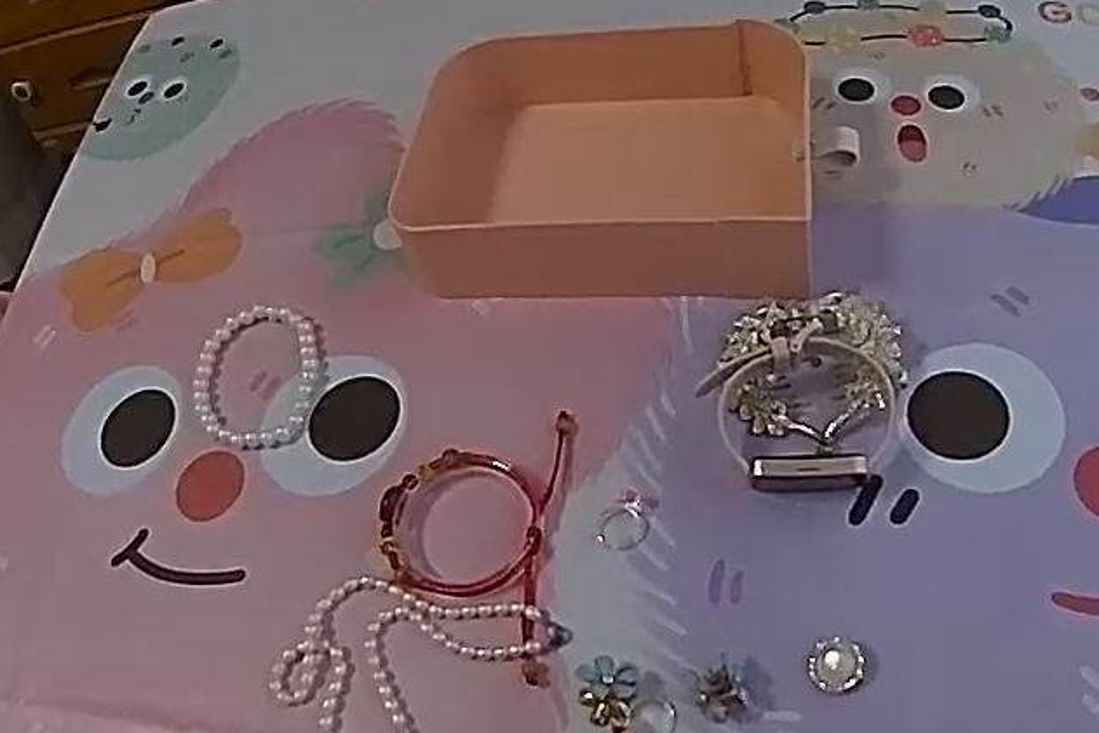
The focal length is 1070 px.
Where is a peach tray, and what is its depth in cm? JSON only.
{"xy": [605, 169], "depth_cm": 49.4}
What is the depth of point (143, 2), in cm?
110.5
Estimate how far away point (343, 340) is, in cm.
46.2
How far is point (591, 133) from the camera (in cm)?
50.9
